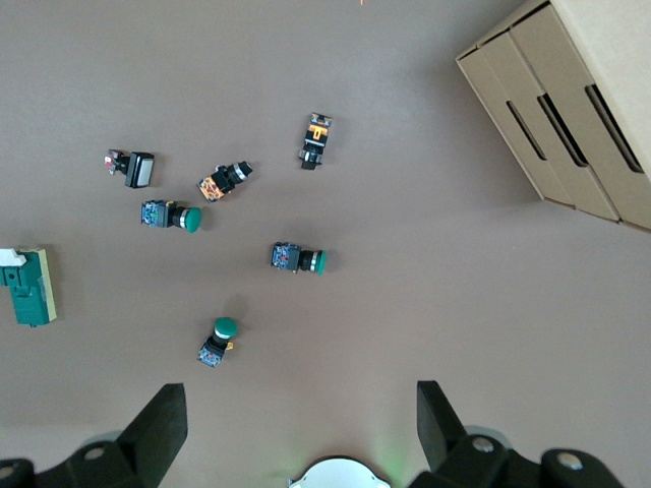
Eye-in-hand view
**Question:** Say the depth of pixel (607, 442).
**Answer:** Approximately 692 mm.

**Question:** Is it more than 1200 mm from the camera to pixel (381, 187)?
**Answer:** No.

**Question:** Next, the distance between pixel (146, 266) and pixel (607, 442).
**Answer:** Approximately 847 mm.

